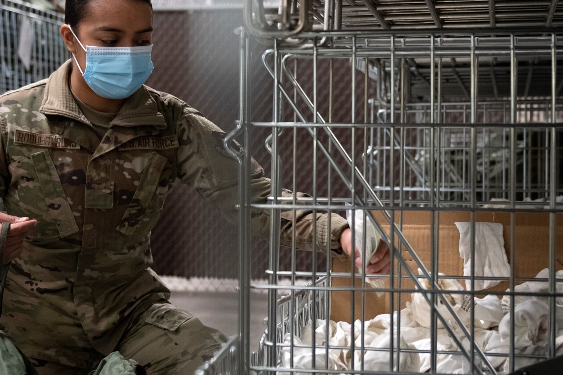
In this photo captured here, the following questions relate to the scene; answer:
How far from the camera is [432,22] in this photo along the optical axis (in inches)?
86.2

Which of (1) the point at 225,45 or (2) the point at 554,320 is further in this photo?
(1) the point at 225,45

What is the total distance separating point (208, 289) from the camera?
5.64 metres

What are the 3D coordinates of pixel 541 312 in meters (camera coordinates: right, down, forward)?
(0.49, 0.24, 1.38)

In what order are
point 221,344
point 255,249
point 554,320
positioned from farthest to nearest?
1. point 255,249
2. point 221,344
3. point 554,320

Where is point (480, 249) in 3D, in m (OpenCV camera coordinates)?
(0.49, 0.15, 1.81)

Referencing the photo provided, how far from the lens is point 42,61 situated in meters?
4.42

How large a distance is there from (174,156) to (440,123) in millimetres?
989

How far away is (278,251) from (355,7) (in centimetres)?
87

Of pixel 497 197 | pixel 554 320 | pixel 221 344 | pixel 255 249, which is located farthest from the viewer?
pixel 255 249

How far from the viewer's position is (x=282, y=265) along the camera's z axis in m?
5.09

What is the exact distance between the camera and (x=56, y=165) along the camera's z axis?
1870mm

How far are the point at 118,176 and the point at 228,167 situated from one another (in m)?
0.29

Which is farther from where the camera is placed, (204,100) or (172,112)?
(204,100)

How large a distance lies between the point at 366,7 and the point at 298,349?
890 millimetres

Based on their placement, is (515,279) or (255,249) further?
(255,249)

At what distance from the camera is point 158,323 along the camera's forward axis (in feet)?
5.91

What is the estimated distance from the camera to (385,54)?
1567 mm

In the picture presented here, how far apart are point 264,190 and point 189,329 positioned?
0.38 metres

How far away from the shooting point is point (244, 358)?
1289 mm

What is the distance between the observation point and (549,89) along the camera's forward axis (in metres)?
3.72

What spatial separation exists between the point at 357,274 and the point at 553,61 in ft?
1.66

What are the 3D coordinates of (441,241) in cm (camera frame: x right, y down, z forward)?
(43, 15, 199)
